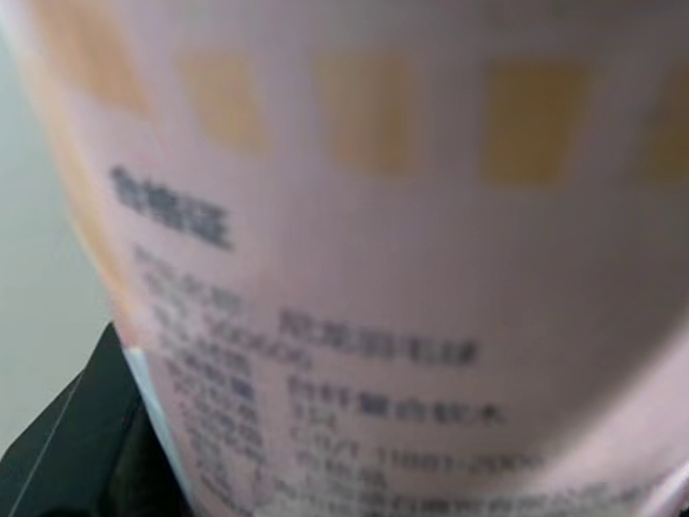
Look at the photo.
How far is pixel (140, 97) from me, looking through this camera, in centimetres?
around 4.5 centimetres

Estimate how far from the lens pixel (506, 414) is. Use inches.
around 2.0 inches

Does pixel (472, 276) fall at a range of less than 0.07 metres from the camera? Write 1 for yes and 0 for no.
1

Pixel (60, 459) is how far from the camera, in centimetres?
around 6.3 centimetres

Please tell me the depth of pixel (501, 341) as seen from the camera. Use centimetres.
around 4.6 centimetres

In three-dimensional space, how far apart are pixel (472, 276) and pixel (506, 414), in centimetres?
around 1.3 centimetres

